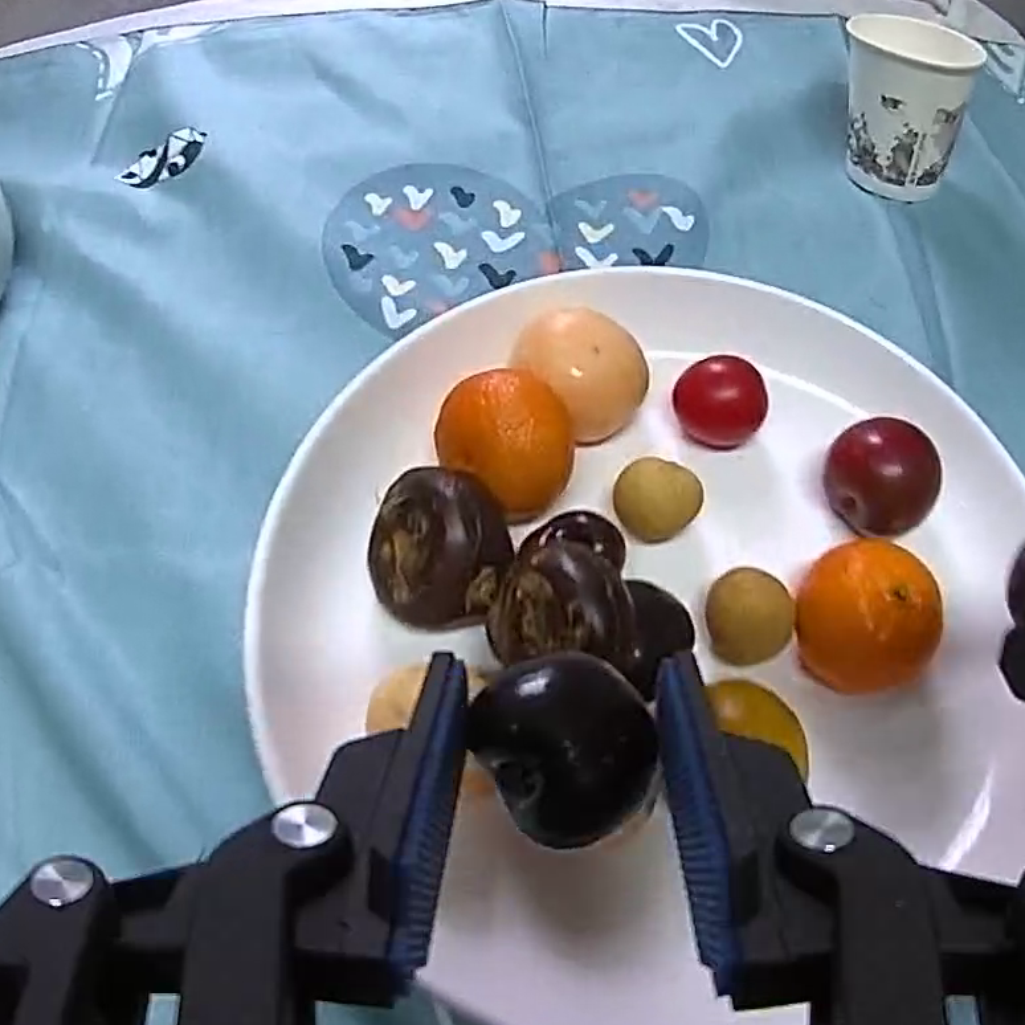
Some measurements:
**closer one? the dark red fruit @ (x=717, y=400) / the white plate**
The white plate

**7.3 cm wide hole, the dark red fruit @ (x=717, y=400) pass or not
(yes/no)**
Yes

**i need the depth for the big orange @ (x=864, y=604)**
21.1 cm

